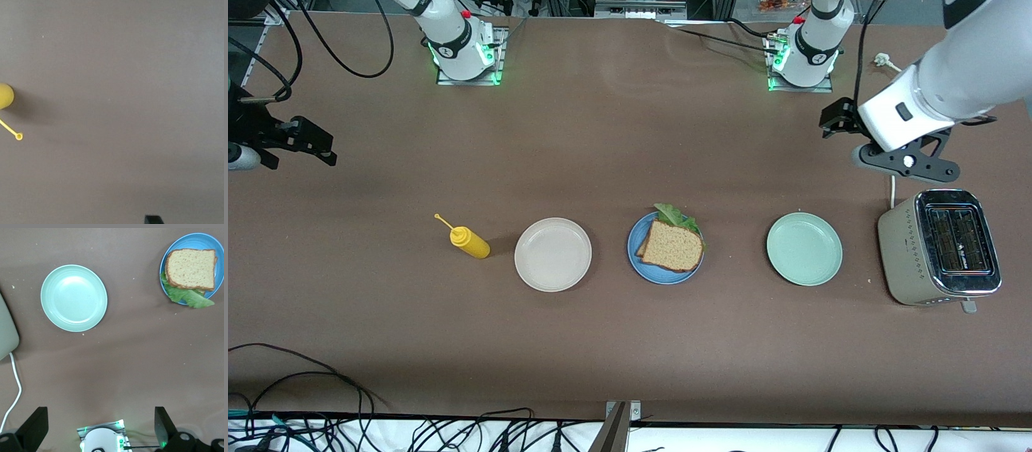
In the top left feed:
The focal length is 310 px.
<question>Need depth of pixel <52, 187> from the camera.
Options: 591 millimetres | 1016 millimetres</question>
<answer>591 millimetres</answer>
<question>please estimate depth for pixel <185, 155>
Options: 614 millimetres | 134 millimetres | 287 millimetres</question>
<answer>614 millimetres</answer>
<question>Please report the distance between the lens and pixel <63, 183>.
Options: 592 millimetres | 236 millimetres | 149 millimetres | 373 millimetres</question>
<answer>592 millimetres</answer>
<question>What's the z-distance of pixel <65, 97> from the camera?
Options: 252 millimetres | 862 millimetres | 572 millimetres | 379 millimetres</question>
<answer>572 millimetres</answer>
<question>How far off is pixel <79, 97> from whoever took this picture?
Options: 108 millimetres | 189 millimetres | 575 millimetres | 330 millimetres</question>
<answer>575 millimetres</answer>
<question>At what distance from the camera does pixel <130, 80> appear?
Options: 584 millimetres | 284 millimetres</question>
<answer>584 millimetres</answer>
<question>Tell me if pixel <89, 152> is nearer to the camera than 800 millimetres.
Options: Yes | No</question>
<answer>Yes</answer>
